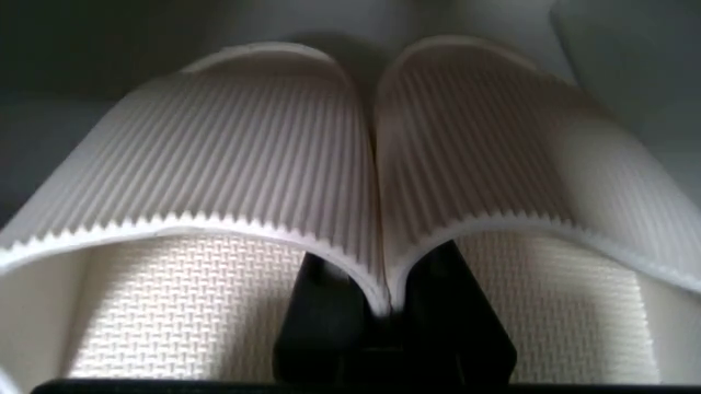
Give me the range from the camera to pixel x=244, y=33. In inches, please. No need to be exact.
10 in.

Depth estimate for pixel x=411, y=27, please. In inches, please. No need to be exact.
10 in.

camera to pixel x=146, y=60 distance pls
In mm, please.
248 mm.

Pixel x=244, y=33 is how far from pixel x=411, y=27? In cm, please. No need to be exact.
12 cm.

